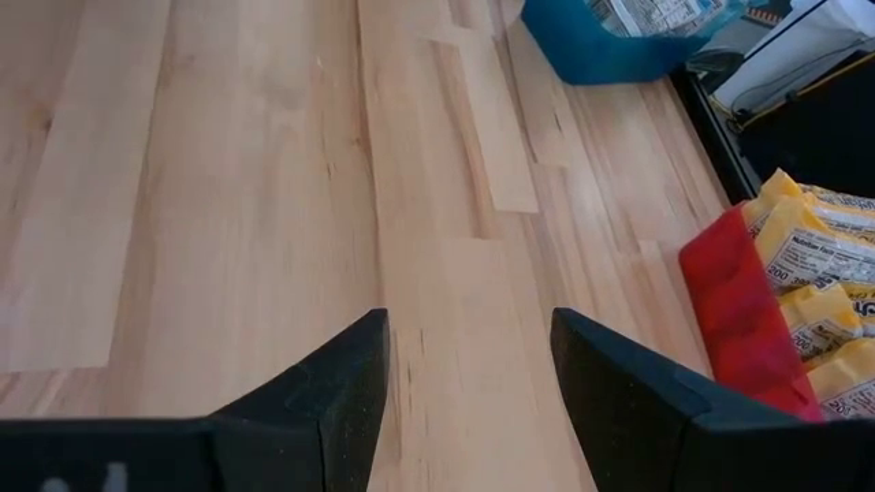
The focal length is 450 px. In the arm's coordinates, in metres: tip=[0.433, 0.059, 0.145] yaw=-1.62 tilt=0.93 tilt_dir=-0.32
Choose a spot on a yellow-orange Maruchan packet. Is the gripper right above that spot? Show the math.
Yellow-orange Maruchan packet: pixel (825, 325)
Going straight down, the gripper lands at: (352, 419)
Offset right in the picture ≈ 0.286 m
Offset up in the picture ≈ 0.062 m
Picture right, in the arm's axes = (cos(yaw), sin(yaw)) = (cos(-1.62), sin(-1.62)) = (-0.049, -0.999)
Picture up, in the arm's axes = (-sin(yaw), cos(yaw)) = (0.999, -0.049)
Move = offset right × picture right + offset up × picture up = 0.286 × (-0.049, -0.999) + 0.062 × (0.999, -0.049) = (0.048, -0.289) m
Target = tip + move = (0.433, 0.059) + (0.048, -0.289) = (0.481, -0.230) m
Length of the move = √(0.048² + (-0.289)²) = 0.293 m
Lined up (within 0.02 m)? 0.293 ≥ 0.02, so no
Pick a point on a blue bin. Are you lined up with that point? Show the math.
Blue bin: pixel (594, 56)
Going straight down, the gripper lands at: (352, 419)
Offset right in the picture ≈ 0.192 m
Offset up in the picture ≈ 0.333 m
Picture right, in the arm's axes = (cos(yaw), sin(yaw)) = (cos(-1.62), sin(-1.62)) = (-0.049, -0.999)
Picture up, in the arm's axes = (-sin(yaw), cos(yaw)) = (0.999, -0.049)
Move = offset right × picture right + offset up × picture up = 0.192 × (-0.049, -0.999) + 0.333 × (0.999, -0.049) = (0.323, -0.208) m
Target = tip + move = (0.433, 0.059) + (0.323, -0.208) = (0.756, -0.149) m
Length of the move = √(0.323² + (-0.208)²) = 0.384 m
Lined up (within 0.02 m)? 0.384 ≥ 0.02, so no
